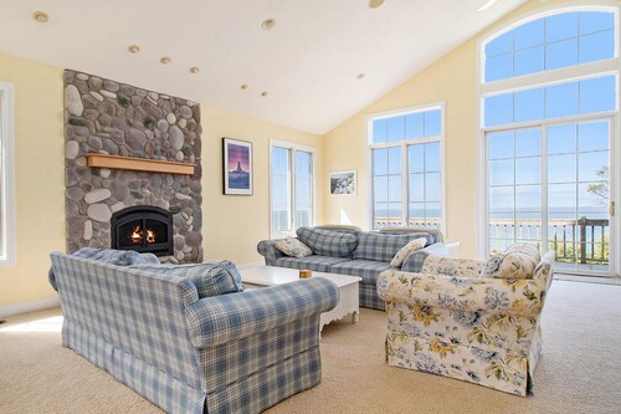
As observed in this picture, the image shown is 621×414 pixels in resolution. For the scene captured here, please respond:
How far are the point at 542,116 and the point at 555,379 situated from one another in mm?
4858

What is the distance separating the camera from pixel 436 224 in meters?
6.99

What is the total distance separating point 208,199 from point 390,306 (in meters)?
3.95

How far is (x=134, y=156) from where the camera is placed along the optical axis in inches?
194

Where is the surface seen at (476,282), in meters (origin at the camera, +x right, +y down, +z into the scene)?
(0.95, 0.44, 2.30)

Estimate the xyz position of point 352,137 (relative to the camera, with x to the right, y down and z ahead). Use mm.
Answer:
(811, -1365, 7901)

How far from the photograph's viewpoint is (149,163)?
196 inches

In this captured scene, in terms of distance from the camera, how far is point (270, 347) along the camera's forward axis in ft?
6.81

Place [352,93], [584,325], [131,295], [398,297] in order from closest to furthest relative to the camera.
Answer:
[131,295], [398,297], [584,325], [352,93]

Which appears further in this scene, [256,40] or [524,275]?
[256,40]

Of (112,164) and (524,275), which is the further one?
(112,164)

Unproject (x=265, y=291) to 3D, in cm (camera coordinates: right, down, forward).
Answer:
(-24, 44, 204)

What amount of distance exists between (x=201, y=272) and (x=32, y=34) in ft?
11.3

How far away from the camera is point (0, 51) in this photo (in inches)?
153

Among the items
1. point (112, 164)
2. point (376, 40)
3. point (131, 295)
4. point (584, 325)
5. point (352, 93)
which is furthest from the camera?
point (352, 93)

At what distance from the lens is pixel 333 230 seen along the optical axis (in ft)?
18.6

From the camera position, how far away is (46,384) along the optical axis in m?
2.37

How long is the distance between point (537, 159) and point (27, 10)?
21.9ft

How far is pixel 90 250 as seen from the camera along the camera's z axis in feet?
8.90

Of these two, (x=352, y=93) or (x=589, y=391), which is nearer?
(x=589, y=391)

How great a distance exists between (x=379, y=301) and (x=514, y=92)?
435 centimetres

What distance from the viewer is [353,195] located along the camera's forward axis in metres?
7.86

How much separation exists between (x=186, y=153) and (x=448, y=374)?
4.49 m
